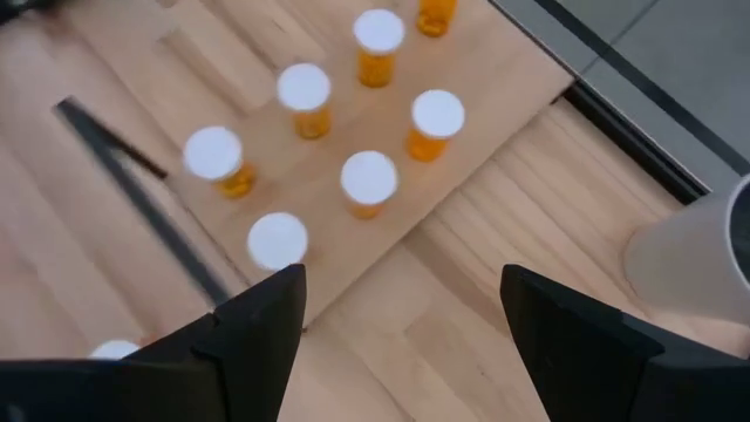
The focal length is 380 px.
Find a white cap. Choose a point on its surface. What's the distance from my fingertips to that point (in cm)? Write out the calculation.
Where the fingertips would meet: at (409, 278), depth ≈ 10.9 cm
White cap: at (277, 236), depth ≈ 29.4 cm
Forward = object depth - fingertip depth = 29.4 - 10.9 = 18.5 cm
Right of the fingertips ≈ -8.4 cm
Down from the fingertips ≈ -0.1 cm
Straight-line distance = √(forward² + right² + down²) = √(18.5² + (-8.4)² + (-0.1)²) = 20.3 cm
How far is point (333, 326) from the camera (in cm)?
38.6
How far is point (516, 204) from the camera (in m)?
0.430
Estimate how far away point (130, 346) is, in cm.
31.1
